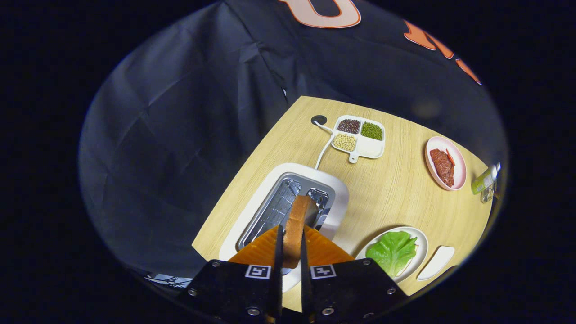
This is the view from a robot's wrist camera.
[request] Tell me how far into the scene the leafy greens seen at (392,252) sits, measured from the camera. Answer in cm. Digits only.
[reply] 20.7
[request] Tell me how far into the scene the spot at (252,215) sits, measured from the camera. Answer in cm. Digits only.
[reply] 19.5
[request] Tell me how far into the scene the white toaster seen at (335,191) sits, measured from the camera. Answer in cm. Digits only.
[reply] 18.0
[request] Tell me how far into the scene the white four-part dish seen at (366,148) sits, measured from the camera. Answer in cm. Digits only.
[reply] 36.8
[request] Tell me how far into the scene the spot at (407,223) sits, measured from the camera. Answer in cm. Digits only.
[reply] 24.7
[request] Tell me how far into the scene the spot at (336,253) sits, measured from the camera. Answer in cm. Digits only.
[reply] 8.5
